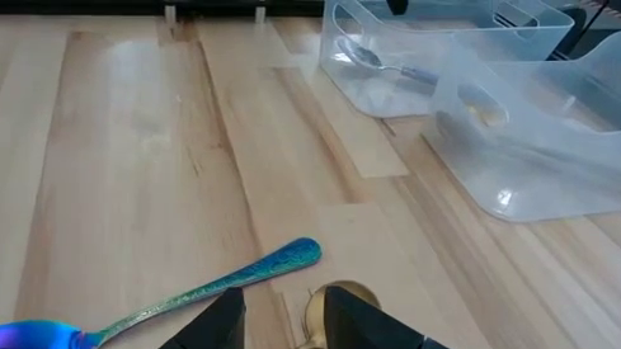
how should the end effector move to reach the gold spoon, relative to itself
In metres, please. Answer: Right by 0.024 m, down by 0.066 m, forward by 0.104 m.
